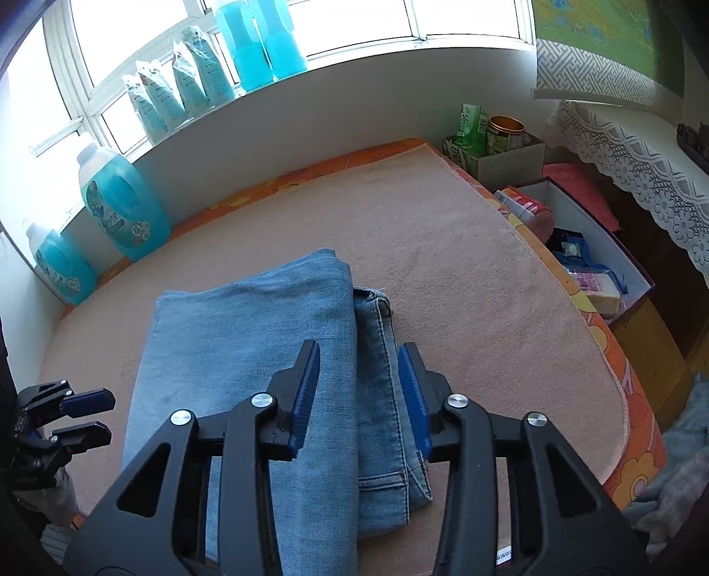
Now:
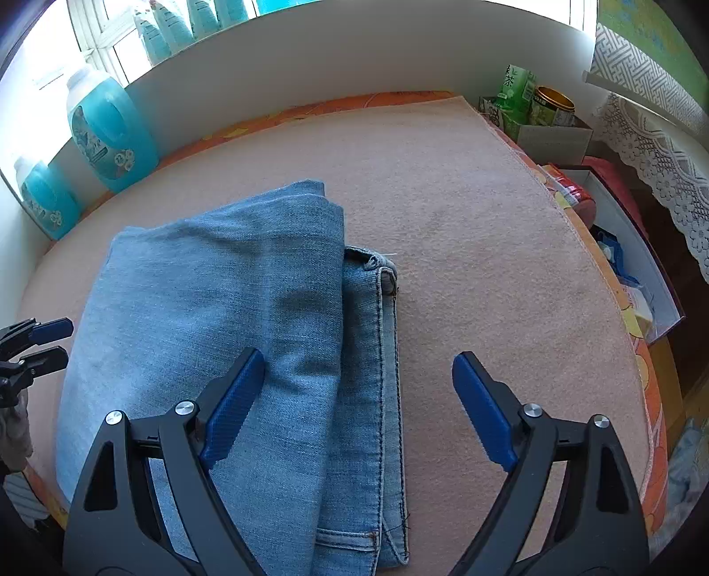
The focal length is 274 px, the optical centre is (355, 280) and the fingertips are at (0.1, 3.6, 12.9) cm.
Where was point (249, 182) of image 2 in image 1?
[265, 247]
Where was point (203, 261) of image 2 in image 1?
[257, 309]
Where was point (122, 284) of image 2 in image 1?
[182, 335]
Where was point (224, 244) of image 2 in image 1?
[270, 294]
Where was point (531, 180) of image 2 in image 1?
[486, 210]
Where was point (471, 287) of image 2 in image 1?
[444, 302]
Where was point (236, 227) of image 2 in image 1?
[278, 282]
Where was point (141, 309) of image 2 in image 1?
[207, 349]
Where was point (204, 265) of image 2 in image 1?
[258, 311]
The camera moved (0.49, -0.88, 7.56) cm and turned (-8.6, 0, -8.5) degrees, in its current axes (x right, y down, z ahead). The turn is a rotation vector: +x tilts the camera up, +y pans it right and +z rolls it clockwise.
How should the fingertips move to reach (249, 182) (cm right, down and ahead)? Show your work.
Same point in image 1: (265, 247)
Lens distortion: too large to triangulate
Depth ≈ 26.9 cm
Right of the camera ≈ -11.5 cm
Down from the camera ≈ -10.7 cm
From the fingertips = (right, down, depth) - fingertips = (-11.5, -10.7, 26.9) - (0.1, 3.6, 12.9) = (-11.6, -14.3, 14.0) cm
Between the fingers? no
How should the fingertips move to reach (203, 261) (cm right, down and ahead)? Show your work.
Same point in image 1: (257, 309)
Lens distortion: too large to triangulate
Depth ≈ 13.8 cm
Right of the camera ≈ -8.6 cm
Down from the camera ≈ -1.1 cm
From the fingertips = (right, down, depth) - fingertips = (-8.6, -1.1, 13.8) - (0.1, 3.6, 12.9) = (-8.7, -4.7, 0.9) cm
Between the fingers? no
